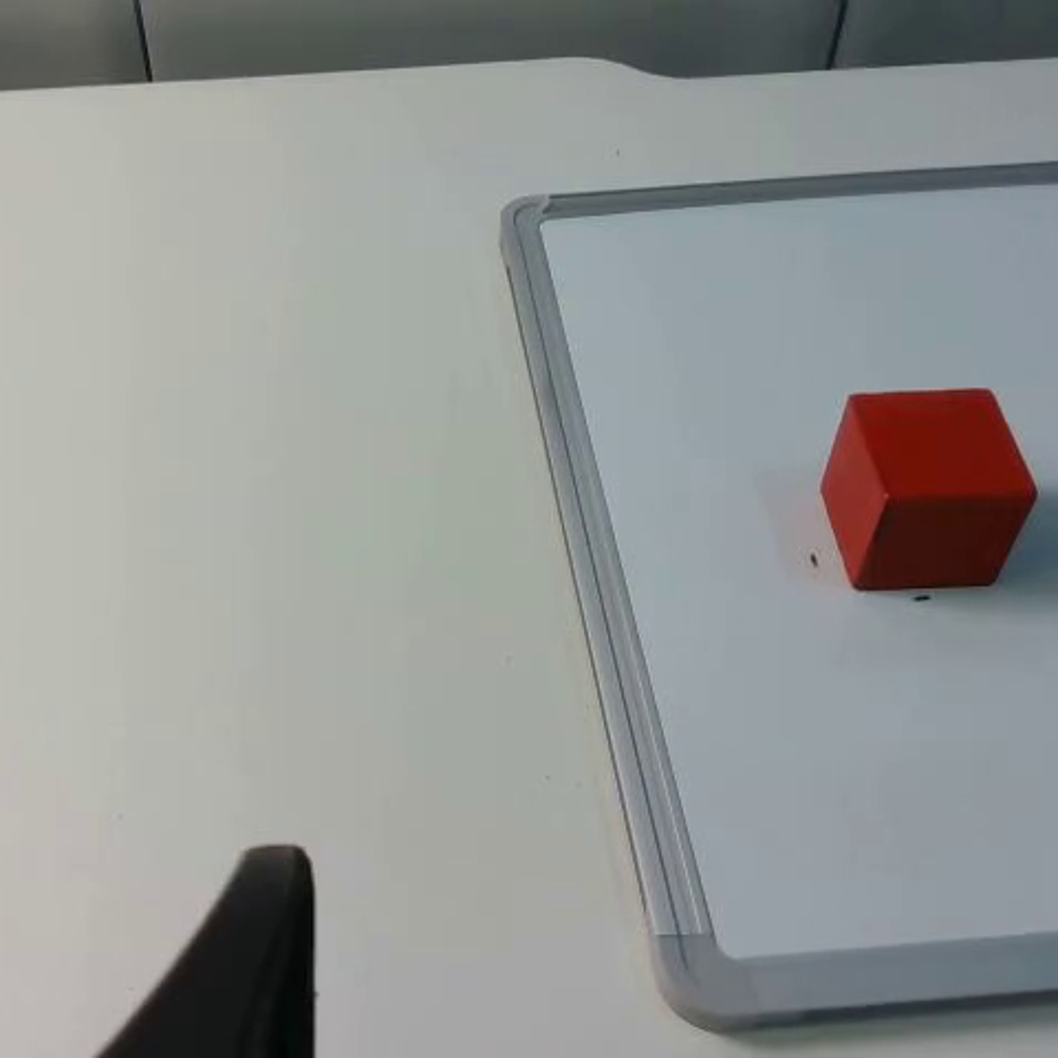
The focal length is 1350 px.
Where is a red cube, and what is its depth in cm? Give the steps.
Location: (926, 488)
Endpoints: (823, 493), (1034, 485)
Apparent size = √((1034 - 823)² + (493 - 485)²) = 211 px
Physical size ≈ 7.3 cm
Depth = focal length · physical size / apparent size = 1350 · 7.3 / 211 = 46.7 cm
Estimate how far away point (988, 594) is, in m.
0.478
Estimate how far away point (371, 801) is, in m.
0.436
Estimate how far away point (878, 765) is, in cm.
43.5
